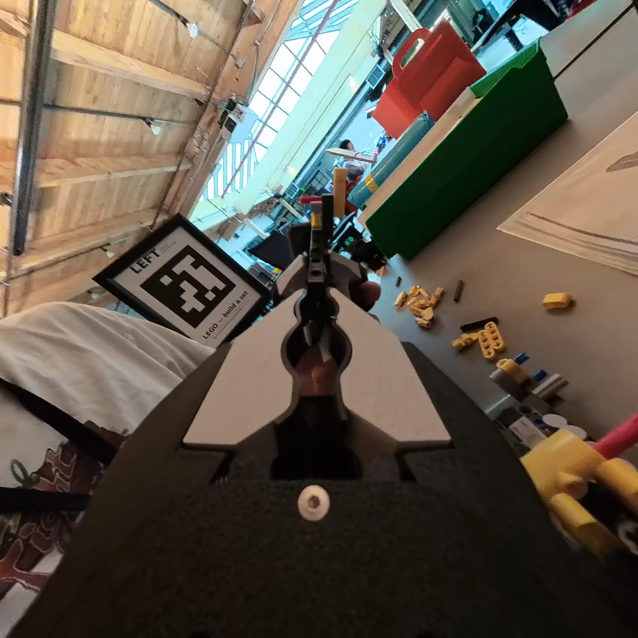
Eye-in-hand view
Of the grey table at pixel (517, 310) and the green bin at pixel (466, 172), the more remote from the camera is the green bin.
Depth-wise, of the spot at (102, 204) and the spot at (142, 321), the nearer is the spot at (142, 321).
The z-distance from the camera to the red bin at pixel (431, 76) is 1019 mm.
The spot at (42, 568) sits 190 mm from the camera.
